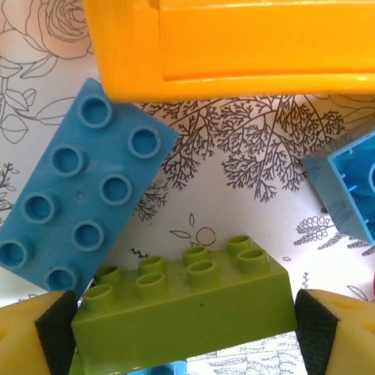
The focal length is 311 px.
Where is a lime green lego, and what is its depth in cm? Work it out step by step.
Location: (185, 306)
Endpoints: (73, 331), (289, 277)
Size in pixels = sqrt((289 - 73)^2 + (331 - 277)^2) = 223 px
True size: about 6.2 cm
Distance from the camera = focal length * true size / size in pixels = 311 * 6.2 / 223 = 8.6 cm
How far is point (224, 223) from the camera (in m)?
0.117
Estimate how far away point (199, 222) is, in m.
0.117
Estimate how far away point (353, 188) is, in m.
0.102
